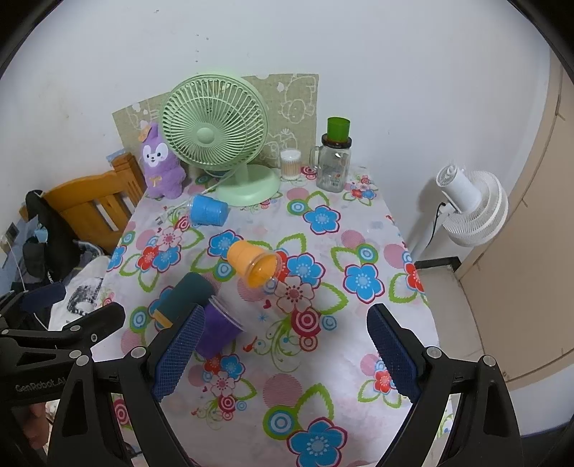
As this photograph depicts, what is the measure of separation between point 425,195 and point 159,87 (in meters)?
1.00

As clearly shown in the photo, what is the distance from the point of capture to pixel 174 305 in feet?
1.03

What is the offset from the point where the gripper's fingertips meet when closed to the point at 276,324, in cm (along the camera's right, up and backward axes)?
(-1.6, -9.3, -22.0)

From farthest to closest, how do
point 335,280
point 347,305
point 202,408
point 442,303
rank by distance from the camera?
1. point 442,303
2. point 335,280
3. point 347,305
4. point 202,408

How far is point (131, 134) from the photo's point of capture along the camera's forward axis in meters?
0.49

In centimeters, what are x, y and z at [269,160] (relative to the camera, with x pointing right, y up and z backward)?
(-4.7, 25.8, -63.3)

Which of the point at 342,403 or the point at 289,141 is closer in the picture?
the point at 342,403

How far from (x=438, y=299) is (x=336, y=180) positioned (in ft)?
3.60

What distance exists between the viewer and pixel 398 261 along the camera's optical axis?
41.6 cm

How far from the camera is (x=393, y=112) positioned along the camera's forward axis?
50.7 centimetres

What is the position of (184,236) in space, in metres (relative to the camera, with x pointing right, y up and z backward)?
(-0.236, 0.021, -0.481)

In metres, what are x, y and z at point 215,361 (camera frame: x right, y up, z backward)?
(-0.113, -0.185, -0.309)

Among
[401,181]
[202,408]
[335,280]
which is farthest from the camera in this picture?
[401,181]

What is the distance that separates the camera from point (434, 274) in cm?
118.4

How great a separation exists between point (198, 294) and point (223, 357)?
0.11 meters

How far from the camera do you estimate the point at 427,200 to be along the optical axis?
0.77 m

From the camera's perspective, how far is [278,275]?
40.9 cm

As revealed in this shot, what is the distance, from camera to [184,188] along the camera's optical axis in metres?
0.61

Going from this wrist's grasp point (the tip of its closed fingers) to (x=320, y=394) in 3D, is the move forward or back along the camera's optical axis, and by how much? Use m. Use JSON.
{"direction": "forward", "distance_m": 0.143}

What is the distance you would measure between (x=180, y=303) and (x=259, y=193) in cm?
33.2

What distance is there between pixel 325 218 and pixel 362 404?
1.272ft

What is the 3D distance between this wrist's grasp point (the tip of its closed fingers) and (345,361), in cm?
24.4

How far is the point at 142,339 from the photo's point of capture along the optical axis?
325 mm

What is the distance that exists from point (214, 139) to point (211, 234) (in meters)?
0.21

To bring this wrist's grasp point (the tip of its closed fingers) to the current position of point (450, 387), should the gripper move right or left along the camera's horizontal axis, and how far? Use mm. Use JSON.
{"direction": "right", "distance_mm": 55}

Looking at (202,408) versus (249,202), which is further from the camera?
(249,202)

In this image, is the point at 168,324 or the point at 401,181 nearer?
the point at 168,324
